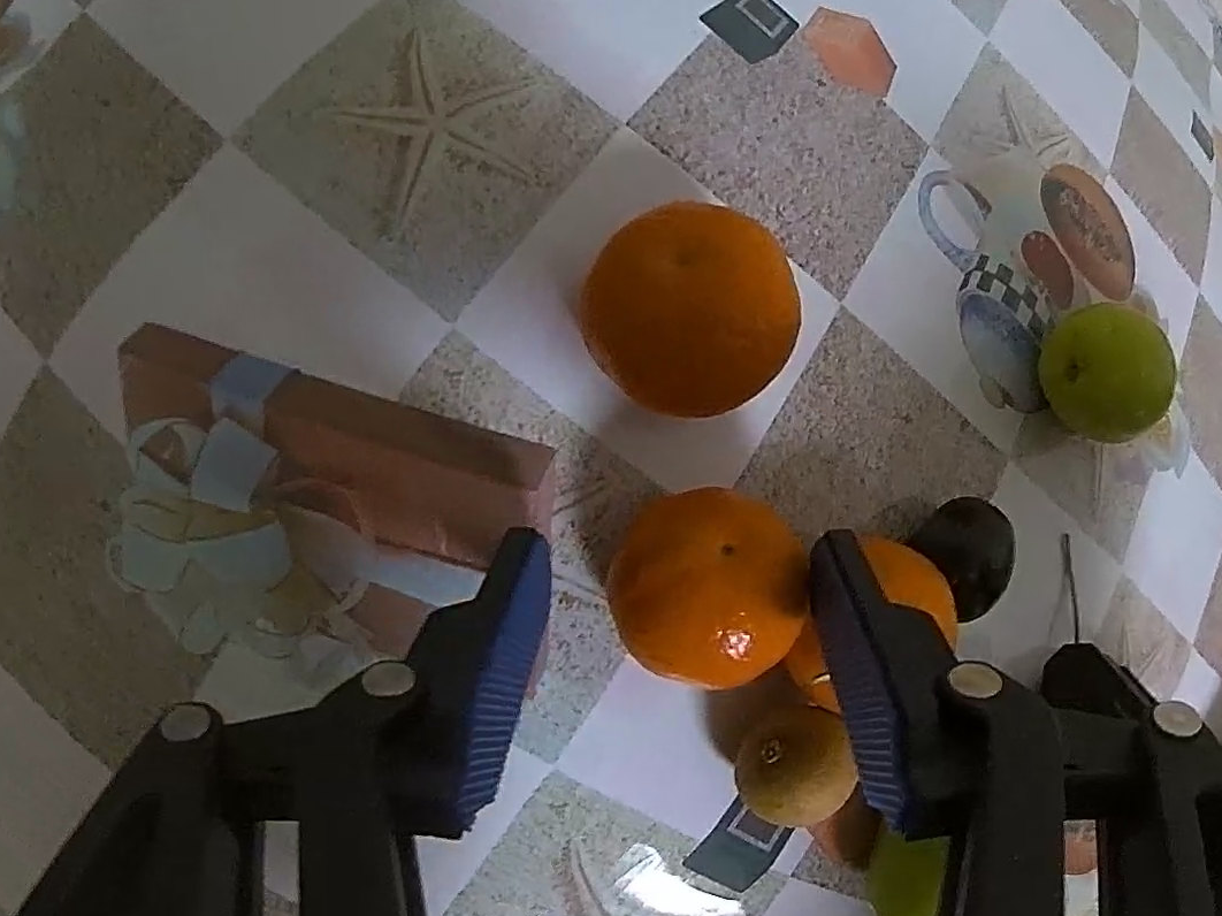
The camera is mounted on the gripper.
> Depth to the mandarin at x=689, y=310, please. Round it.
12 cm.
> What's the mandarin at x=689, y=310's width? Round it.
4 cm.
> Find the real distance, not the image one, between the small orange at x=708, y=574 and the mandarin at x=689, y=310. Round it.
4 cm.
